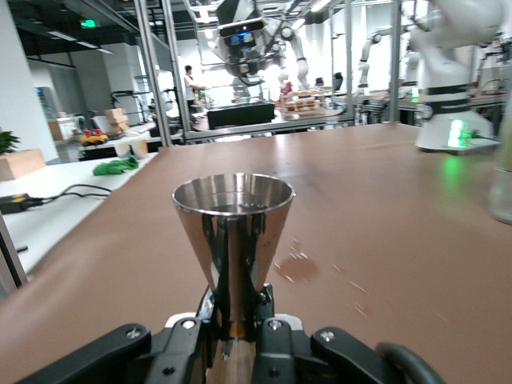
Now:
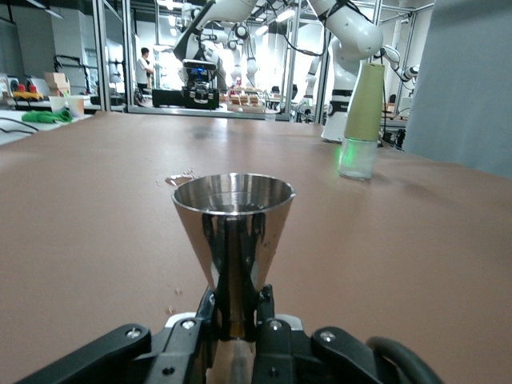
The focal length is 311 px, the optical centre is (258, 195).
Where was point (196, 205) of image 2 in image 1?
moved
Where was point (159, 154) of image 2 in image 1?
hidden
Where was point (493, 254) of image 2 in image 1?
out of view
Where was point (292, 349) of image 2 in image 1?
on the gripper
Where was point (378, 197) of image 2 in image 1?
out of view
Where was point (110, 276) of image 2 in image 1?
out of view
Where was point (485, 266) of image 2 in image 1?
out of view
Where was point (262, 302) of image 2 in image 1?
on the gripper
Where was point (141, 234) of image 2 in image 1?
out of view
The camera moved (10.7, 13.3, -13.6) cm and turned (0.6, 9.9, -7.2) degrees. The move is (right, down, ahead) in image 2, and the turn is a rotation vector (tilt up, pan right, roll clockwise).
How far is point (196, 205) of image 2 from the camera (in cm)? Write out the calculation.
Same point in image 1: it moved, so can't triangulate
Estimated depth ≈ 13.2 cm
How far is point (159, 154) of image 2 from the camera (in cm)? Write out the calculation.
Same point in image 1: hidden, so can't triangulate
Estimated depth ≈ 76.3 cm
